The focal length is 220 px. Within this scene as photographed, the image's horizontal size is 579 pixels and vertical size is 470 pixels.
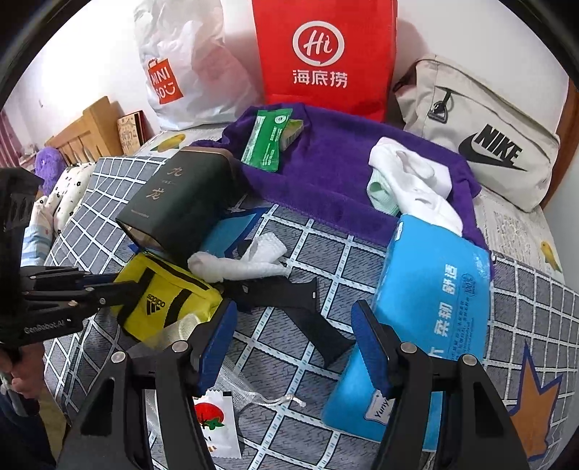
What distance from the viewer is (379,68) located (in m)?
0.241

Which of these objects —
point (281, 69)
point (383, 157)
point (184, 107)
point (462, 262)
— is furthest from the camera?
point (184, 107)

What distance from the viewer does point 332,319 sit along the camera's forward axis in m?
0.170

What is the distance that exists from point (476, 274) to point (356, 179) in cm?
18.0

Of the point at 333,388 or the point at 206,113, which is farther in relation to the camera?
the point at 206,113

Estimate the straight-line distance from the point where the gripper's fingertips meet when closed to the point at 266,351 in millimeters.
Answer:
56

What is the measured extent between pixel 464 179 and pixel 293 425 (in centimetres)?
32.1

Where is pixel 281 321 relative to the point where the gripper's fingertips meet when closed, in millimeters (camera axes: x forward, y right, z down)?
(42, -11, 24)

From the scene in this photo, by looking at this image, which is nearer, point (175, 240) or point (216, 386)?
point (216, 386)

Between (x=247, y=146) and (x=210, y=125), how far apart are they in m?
0.194

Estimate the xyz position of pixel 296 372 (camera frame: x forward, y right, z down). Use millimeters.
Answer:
(146, 1, 94)

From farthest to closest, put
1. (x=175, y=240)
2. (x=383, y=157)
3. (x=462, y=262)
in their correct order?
(x=383, y=157), (x=175, y=240), (x=462, y=262)

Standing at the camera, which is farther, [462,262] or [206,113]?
[206,113]

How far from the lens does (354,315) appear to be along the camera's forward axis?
0.114m

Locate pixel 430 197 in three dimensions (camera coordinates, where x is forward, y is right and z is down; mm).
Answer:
(169, 122, -43)

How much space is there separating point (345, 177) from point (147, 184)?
0.742ft

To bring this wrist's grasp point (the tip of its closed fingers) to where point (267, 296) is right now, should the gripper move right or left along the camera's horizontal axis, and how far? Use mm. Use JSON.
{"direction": "left", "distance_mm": 23}

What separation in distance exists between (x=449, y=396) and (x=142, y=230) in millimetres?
220

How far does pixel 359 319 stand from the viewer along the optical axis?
104mm

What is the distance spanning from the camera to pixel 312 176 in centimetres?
25.9

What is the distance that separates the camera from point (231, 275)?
0.168 m

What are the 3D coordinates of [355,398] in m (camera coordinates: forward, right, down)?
(0.089, 0.030, 0.076)

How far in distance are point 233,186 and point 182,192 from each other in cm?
6.5

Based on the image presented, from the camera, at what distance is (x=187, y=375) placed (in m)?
0.063

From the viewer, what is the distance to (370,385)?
9.1 cm

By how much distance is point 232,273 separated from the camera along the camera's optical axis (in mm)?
168

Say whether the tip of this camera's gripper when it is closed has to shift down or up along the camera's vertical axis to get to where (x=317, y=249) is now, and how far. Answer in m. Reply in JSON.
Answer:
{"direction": "up", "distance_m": 0.033}
